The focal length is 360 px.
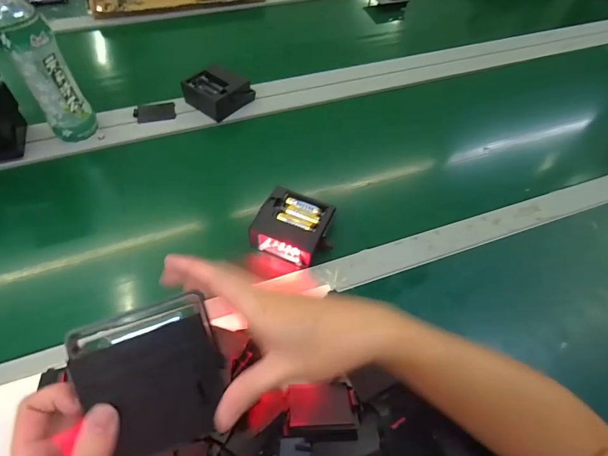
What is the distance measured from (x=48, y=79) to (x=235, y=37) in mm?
652

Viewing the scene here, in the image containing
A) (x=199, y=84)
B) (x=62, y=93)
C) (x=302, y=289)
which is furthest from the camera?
(x=199, y=84)

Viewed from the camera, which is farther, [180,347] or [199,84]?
[199,84]

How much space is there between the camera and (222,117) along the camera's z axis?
1.949ft

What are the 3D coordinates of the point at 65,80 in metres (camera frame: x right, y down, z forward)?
(-0.329, -0.203, 0.480)

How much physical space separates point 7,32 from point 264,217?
37.0 centimetres

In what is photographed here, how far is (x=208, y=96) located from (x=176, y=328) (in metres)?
0.443

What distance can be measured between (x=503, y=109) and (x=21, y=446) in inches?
66.99

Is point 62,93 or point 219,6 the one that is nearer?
point 62,93

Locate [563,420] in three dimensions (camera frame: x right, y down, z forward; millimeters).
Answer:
(203, 151, 288)

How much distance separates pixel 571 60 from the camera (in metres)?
1.162

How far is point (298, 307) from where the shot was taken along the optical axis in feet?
0.830

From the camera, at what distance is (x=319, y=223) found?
1.491 ft

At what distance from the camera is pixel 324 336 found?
247 millimetres

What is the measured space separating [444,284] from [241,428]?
0.944 ft

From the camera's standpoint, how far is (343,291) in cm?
43.7

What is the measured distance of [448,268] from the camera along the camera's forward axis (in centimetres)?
46.2

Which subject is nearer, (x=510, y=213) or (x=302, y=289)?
(x=302, y=289)

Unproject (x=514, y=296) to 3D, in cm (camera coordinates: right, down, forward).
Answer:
(25.1, 8.3, 43.6)

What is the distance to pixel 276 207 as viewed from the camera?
467 millimetres

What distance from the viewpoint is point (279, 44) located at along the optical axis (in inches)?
40.36

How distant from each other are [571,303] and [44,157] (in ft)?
2.468

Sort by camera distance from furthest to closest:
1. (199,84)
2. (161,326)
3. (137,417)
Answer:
1. (199,84)
2. (137,417)
3. (161,326)
